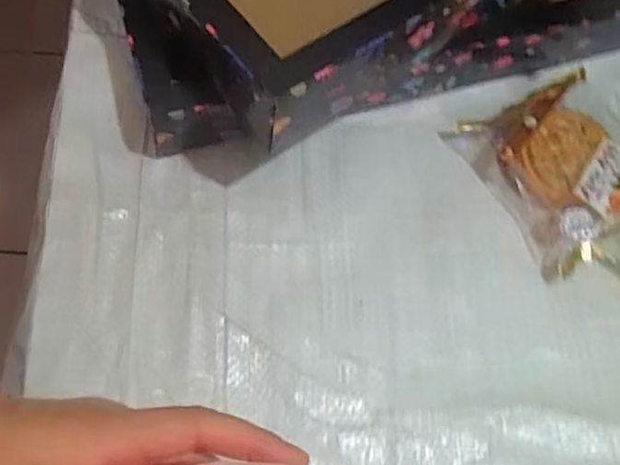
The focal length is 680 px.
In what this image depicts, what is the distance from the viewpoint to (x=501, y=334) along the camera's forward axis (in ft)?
1.49

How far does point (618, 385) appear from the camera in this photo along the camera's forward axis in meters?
0.44

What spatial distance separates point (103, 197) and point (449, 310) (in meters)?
0.24

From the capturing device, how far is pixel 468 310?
0.46 meters

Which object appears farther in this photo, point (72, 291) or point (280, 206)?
point (280, 206)

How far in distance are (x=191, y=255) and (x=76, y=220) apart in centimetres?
7.8

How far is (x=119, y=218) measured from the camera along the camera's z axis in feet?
1.42

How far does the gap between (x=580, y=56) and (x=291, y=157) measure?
230 mm

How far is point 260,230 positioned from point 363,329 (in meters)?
0.09

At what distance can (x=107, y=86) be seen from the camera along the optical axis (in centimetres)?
48.1

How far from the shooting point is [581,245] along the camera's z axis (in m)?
0.47

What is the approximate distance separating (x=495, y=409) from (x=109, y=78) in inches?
13.60

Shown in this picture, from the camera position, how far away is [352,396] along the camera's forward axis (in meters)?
0.43

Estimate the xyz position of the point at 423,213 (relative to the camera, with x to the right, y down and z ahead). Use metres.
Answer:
(0.077, -0.014, 0.482)

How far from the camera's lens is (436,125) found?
499 mm

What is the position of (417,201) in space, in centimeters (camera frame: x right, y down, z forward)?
(7.3, -2.2, 48.4)

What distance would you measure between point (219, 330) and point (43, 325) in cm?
10.8

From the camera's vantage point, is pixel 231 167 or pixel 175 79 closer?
pixel 175 79

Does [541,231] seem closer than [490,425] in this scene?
No

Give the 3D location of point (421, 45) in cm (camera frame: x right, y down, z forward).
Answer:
(6.6, -11.5, 41.7)

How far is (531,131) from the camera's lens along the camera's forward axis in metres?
0.47
